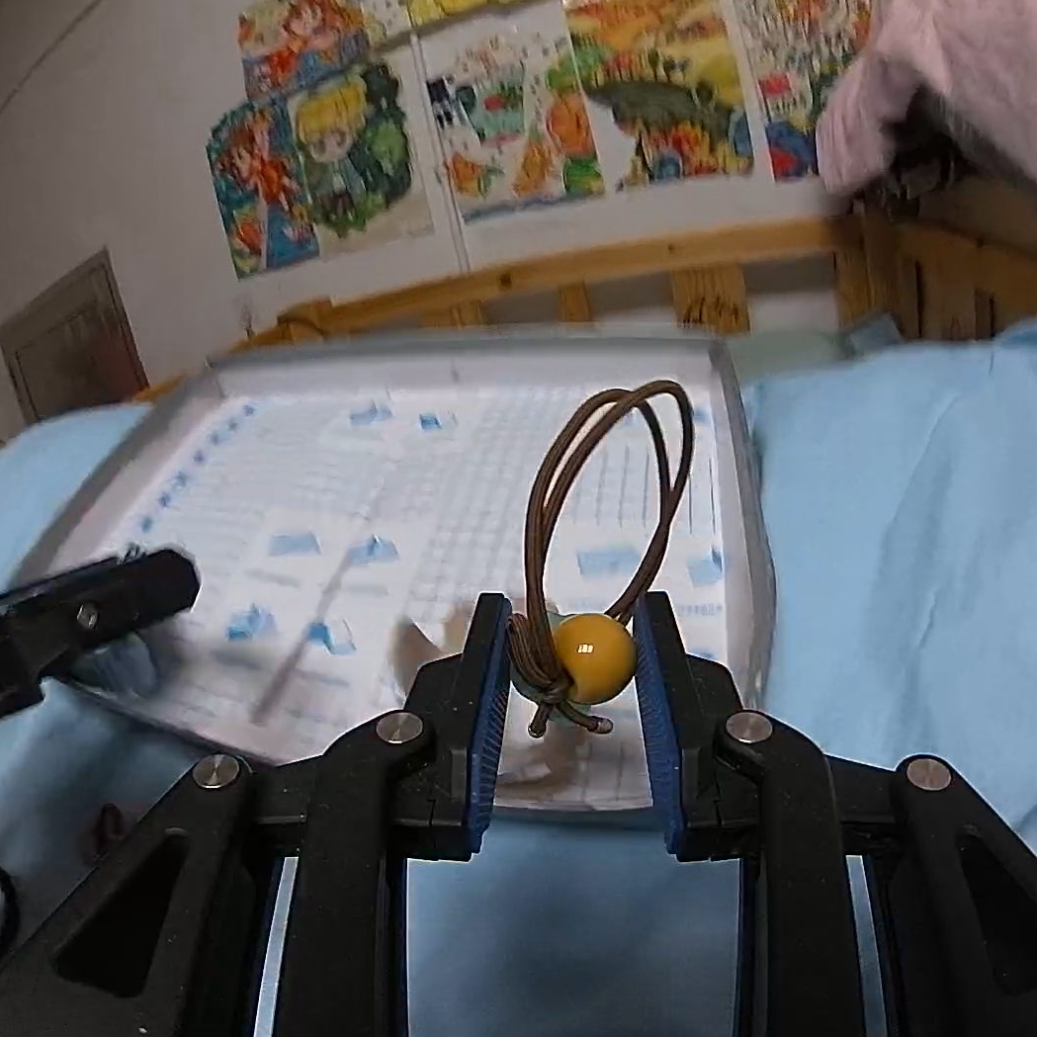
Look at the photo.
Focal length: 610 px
1. Is it the yellow bead or the light blue bedsheet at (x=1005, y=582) that's closer to the camera? Tell me briefly.
Looks like the yellow bead.
2. If you stretched a string from the light blue bedsheet straight to the yellow bead at (x=595, y=656), how long would it be? (in inches) Tell me briefly.
Roughly 5.6 inches in a straight line.
3. Quick check: width of the yellow bead? (in inches) Tell me briefly.
Maybe 0.5 inches.
